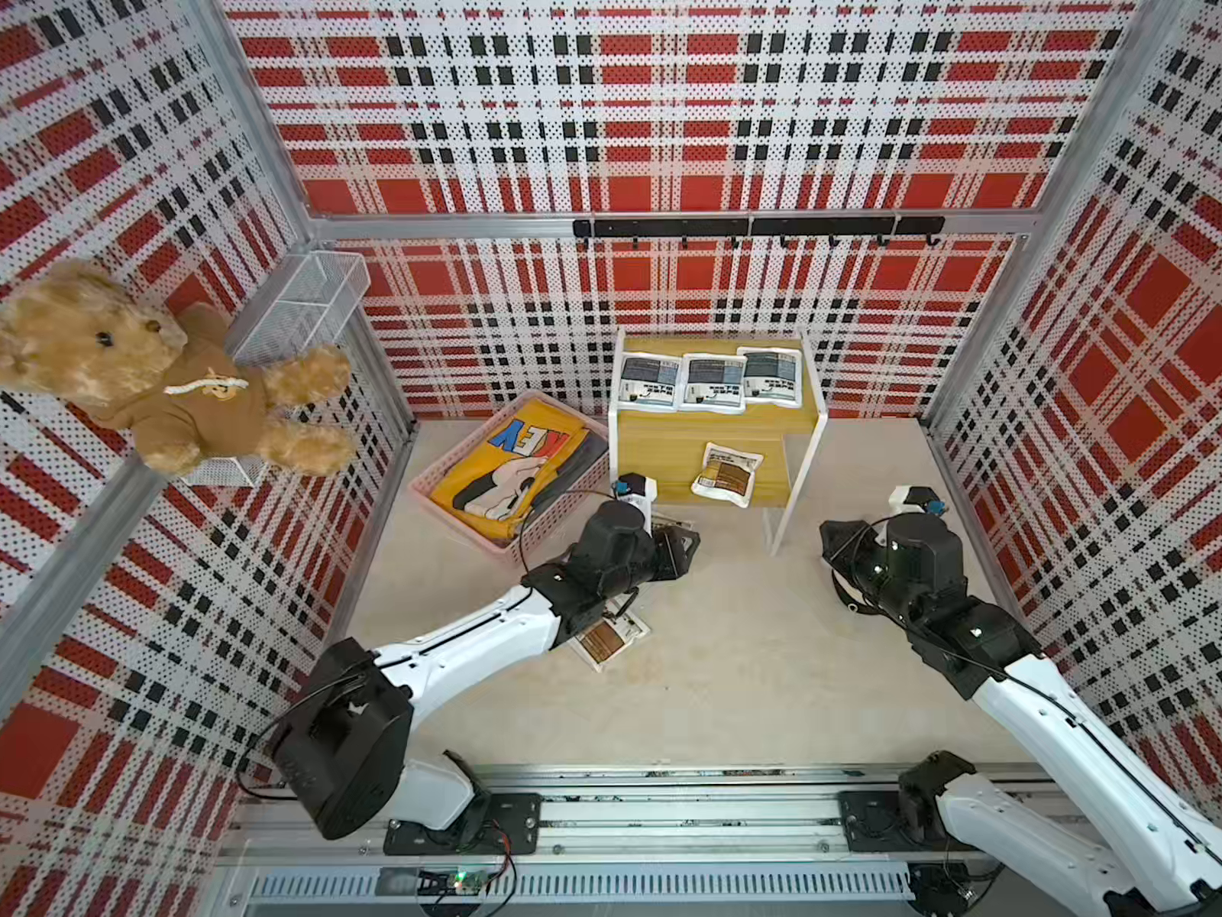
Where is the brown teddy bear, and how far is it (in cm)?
(75, 329), 49.1 cm
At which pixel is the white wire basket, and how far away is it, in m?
(314, 296), 0.900 m
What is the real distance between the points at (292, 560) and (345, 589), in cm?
16.2
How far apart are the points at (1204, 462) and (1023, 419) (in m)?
0.33
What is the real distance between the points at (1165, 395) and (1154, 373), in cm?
3.6
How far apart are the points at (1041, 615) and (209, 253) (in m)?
1.37
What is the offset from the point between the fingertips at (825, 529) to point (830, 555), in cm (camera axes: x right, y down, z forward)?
-2.9, 2.1, -11.0
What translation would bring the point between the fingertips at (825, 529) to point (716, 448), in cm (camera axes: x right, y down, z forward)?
-12.6, -12.0, 19.3
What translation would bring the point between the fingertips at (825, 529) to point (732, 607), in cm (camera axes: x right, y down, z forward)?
-9.8, 15.4, 19.5
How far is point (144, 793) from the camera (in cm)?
62.3
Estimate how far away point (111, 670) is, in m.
0.59
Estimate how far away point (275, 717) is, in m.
0.85
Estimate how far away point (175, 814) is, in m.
0.67
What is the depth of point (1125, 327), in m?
0.79
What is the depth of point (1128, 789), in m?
0.43
